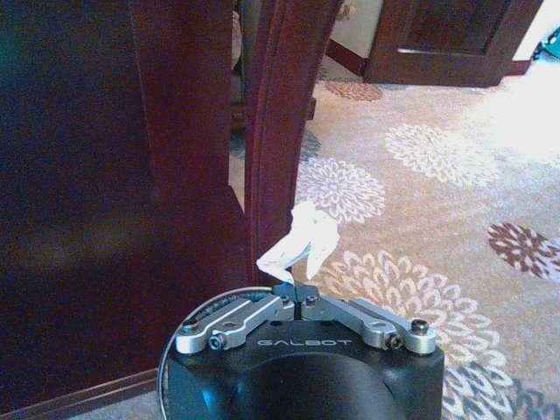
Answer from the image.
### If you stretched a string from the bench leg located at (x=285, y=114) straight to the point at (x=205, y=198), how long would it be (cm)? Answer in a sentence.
It comes to 51.1 cm.

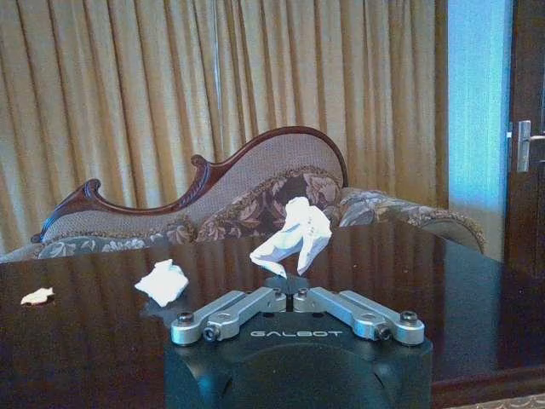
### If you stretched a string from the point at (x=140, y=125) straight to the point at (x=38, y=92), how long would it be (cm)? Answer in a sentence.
It comes to 65.6 cm.

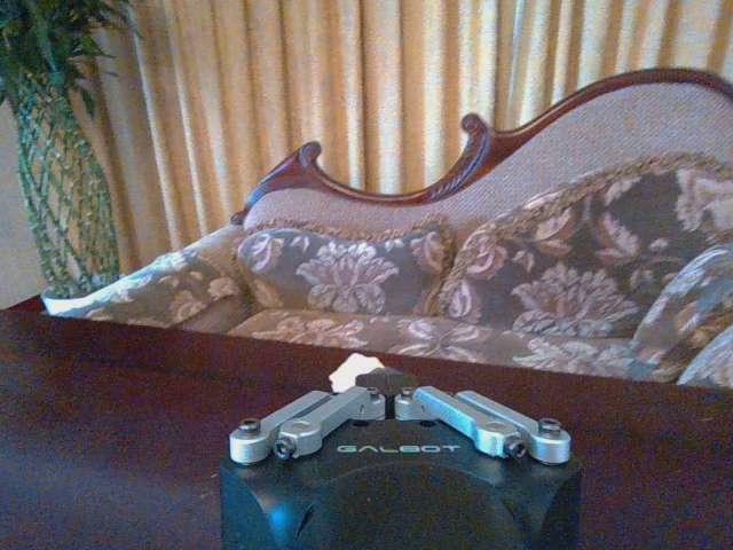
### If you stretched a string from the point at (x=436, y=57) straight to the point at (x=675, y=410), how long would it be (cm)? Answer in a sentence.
It comes to 181.5 cm.

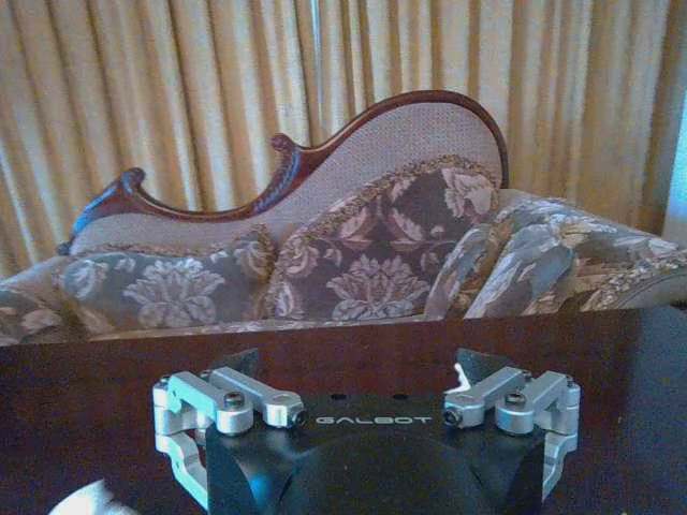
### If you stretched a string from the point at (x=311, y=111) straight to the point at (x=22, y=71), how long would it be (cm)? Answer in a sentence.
It comes to 133.0 cm.

